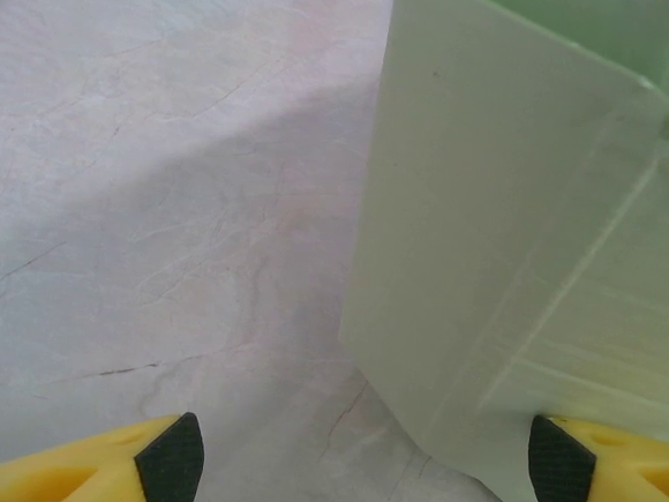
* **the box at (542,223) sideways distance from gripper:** Right: 2.7 cm.
